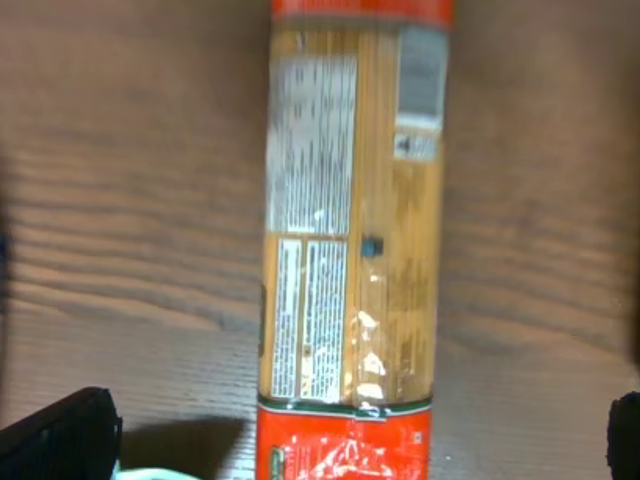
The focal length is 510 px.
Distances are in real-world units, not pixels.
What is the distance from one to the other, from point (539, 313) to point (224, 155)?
19.1cm

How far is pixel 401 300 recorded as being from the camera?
0.796 feet

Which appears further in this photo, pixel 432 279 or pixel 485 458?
pixel 485 458

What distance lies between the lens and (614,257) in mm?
272

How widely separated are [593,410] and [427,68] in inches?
8.25

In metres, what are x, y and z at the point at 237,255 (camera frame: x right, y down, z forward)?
(-0.043, 0.008, 0.273)

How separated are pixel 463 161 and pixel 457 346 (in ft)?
0.331

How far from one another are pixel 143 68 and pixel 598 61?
24.7 cm

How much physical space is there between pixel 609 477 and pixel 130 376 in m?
0.271

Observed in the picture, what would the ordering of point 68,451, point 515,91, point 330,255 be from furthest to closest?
point 515,91 > point 330,255 > point 68,451

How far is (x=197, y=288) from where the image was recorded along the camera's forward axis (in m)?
0.273

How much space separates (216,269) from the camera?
10.75 inches

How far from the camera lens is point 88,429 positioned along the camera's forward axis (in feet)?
0.300

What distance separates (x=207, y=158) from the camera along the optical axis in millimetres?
272

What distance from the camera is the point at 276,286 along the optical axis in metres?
0.249

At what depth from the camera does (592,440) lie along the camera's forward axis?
0.900 ft

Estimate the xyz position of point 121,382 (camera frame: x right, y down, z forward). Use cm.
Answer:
(-10.3, 7.4, 27.4)

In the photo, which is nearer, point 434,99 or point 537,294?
point 434,99

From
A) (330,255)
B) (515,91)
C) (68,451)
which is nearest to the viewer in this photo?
(68,451)

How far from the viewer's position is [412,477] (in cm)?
24.7

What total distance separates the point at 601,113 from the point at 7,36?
31.8 centimetres

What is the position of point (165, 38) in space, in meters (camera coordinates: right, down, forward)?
(-0.080, -0.105, 0.270)

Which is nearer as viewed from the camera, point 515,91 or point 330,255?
point 330,255
